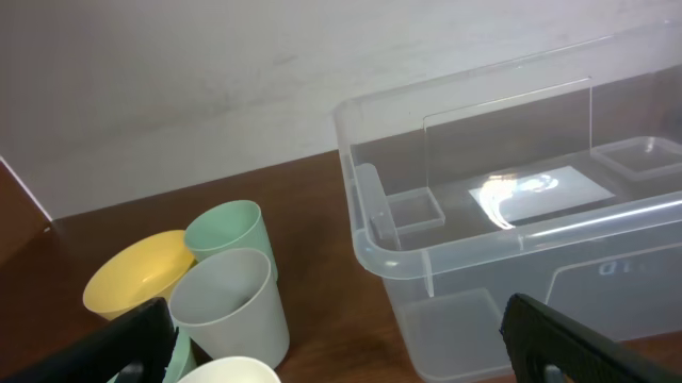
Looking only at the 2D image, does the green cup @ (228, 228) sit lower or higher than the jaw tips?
higher
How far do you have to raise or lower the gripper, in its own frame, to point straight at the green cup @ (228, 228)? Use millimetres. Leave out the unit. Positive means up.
-121
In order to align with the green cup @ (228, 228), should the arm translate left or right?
left
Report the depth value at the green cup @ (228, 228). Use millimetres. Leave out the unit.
362
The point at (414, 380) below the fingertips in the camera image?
yes
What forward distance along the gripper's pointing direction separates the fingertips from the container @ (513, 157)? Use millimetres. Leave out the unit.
328
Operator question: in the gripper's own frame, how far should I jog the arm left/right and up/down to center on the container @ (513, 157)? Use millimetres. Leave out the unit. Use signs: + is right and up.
210, -76
